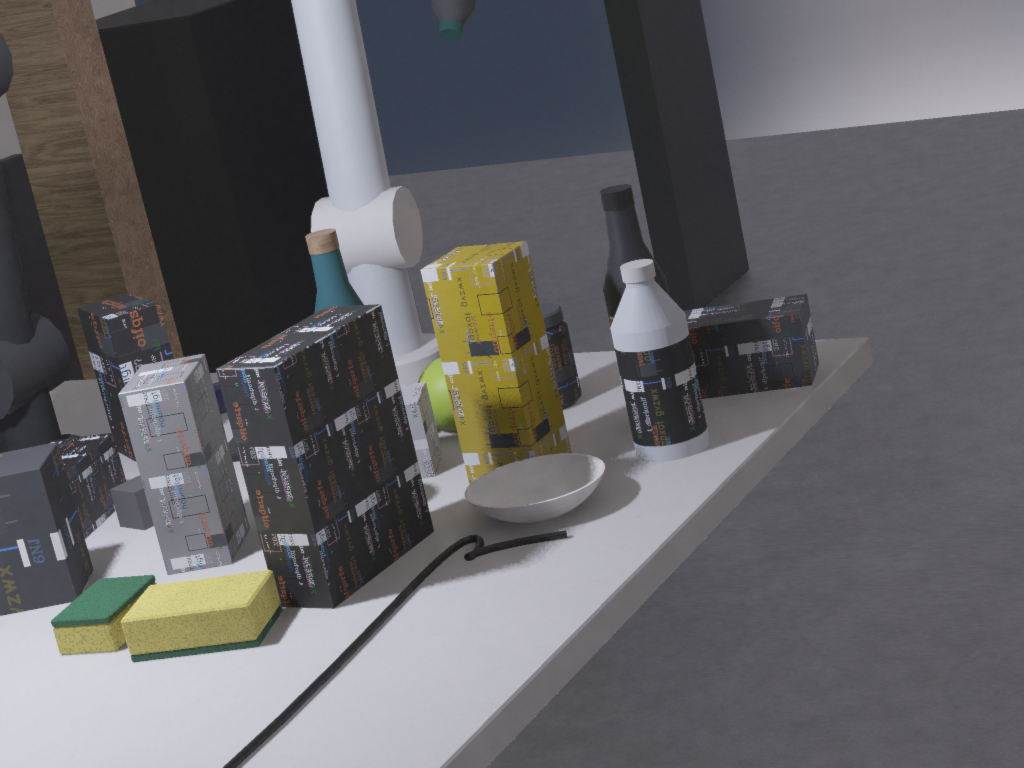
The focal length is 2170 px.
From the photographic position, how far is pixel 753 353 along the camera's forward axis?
2.084 meters

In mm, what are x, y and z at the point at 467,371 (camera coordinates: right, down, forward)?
(-40, -11, 1964)

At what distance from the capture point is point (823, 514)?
141.63 inches

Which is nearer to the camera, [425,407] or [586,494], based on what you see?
[586,494]

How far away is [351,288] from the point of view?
2107 mm

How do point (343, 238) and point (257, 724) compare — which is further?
point (343, 238)

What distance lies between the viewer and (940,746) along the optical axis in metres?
2.755

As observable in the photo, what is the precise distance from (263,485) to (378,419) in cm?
12.5

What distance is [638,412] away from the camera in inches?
76.99

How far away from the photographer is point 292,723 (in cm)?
158.2

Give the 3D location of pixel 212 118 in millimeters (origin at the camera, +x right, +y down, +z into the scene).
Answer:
(-615, -546, 4459)

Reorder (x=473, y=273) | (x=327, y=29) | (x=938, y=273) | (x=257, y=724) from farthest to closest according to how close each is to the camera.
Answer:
(x=938, y=273) > (x=327, y=29) > (x=473, y=273) > (x=257, y=724)

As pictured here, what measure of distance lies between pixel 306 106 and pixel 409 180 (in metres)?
2.507

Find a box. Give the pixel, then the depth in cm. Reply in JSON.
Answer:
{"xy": [753, 346], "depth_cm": 208.2}

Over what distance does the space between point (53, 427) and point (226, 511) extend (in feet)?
1.334

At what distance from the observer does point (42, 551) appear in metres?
1.917

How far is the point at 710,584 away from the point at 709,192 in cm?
178.4

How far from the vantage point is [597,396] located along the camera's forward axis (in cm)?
219.2
